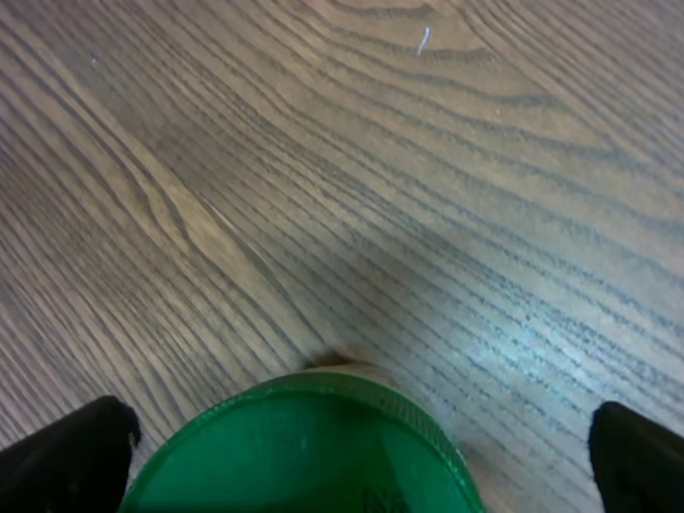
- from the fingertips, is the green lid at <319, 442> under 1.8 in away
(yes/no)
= yes
